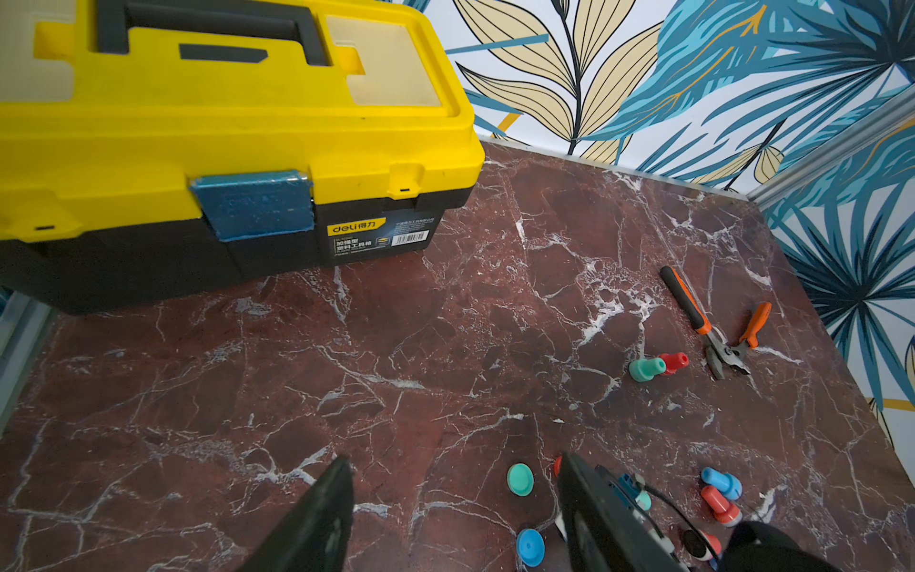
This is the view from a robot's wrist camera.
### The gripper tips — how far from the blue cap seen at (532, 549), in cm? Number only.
28.7

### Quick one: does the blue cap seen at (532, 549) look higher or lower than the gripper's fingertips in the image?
lower

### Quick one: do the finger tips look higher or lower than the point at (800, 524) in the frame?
higher

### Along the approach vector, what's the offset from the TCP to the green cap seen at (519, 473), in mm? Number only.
149

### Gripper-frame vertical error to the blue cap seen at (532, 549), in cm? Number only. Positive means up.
-25.9

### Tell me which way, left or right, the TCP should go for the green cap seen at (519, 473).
right

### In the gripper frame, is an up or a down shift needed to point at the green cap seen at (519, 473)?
down

